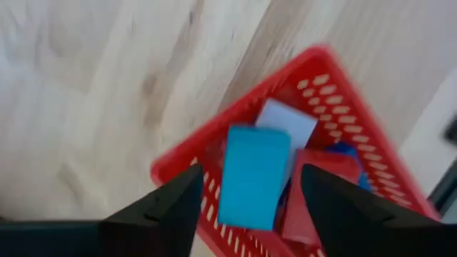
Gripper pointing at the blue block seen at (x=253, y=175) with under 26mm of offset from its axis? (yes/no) Yes
